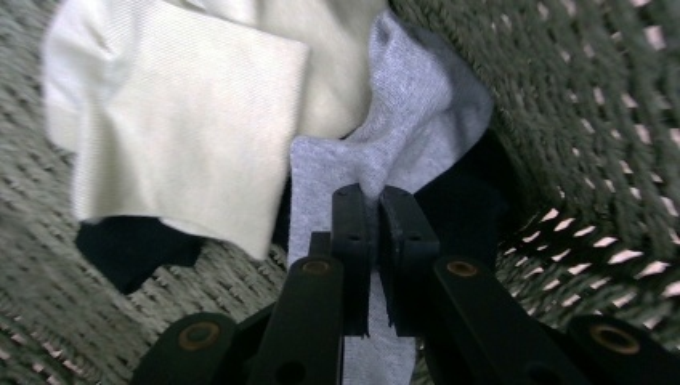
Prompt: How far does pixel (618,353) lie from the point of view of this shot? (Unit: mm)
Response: ~50 mm

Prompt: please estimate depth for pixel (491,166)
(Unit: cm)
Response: ~14.9 cm

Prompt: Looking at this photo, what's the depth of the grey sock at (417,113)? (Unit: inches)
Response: ~3.7 in

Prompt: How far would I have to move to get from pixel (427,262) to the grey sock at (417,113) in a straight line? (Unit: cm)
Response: ~4.1 cm

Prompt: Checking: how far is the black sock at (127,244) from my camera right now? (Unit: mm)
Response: ~138 mm

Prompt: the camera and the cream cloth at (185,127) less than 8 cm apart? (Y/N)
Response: N

